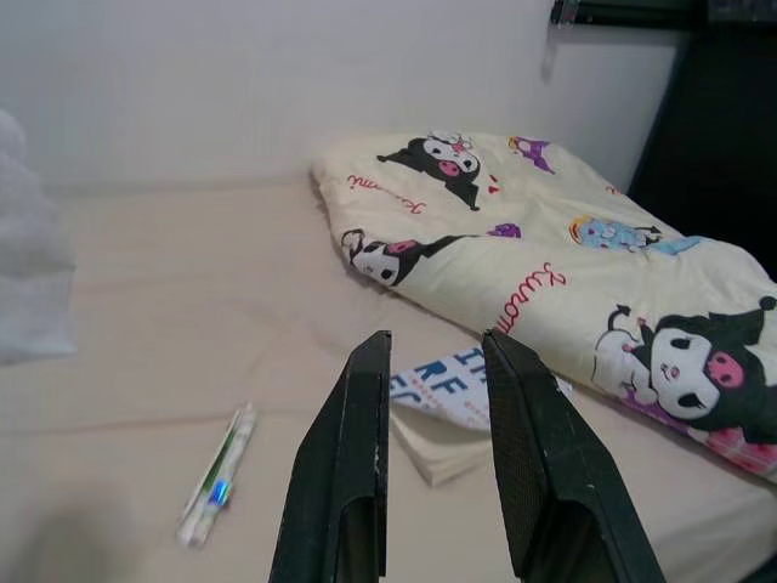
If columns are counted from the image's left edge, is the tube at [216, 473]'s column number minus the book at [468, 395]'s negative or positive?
negative

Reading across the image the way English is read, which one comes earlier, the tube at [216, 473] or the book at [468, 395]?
the tube

